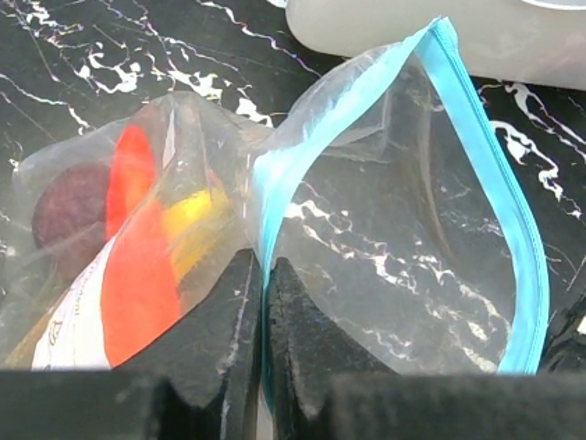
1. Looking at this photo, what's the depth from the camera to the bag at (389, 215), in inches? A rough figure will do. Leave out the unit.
16
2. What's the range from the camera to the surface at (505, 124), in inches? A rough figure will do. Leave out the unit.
17
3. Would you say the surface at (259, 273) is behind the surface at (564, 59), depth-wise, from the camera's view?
No
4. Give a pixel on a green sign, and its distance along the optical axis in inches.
Green sign not visible
